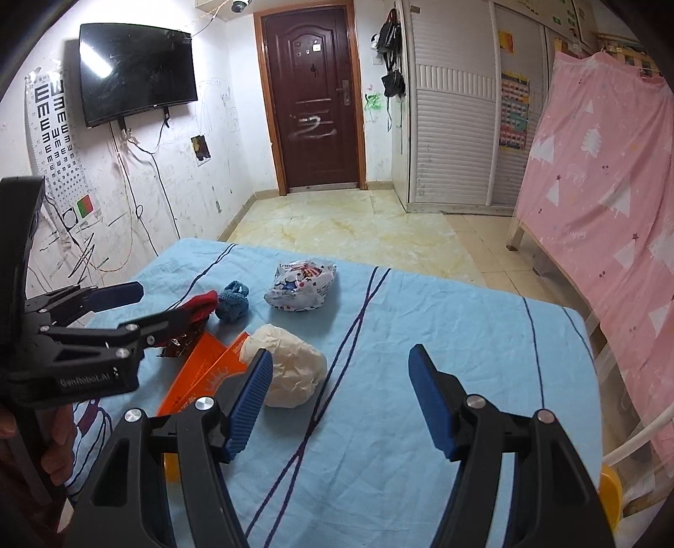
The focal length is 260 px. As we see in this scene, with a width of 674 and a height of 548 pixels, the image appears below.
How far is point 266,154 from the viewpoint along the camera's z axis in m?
2.280

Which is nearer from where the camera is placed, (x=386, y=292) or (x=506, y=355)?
(x=506, y=355)

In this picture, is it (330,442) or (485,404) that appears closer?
(485,404)

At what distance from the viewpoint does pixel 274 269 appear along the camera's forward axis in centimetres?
28.7

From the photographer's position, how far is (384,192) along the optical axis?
95.33 inches

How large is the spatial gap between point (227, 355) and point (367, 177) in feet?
8.574

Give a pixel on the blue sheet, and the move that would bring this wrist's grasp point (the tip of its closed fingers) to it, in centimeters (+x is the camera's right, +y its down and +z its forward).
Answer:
(442, 337), offset (8.7, 0.6, 7.4)

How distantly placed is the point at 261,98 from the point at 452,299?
2.570 meters

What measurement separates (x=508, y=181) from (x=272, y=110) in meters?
2.256

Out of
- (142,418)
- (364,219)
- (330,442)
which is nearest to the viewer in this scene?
(142,418)

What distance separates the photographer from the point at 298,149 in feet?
7.498

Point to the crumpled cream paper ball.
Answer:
(291, 367)

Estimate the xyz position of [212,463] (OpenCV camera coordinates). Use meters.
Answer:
(-0.032, 0.045, 0.049)

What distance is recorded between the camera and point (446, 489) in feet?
0.368

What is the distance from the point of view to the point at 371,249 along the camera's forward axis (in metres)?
1.665

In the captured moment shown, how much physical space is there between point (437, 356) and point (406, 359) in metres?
0.026

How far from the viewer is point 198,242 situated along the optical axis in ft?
1.203

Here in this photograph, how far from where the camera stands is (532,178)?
1.178 m

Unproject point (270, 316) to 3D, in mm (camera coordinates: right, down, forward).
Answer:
(-63, 27, 235)
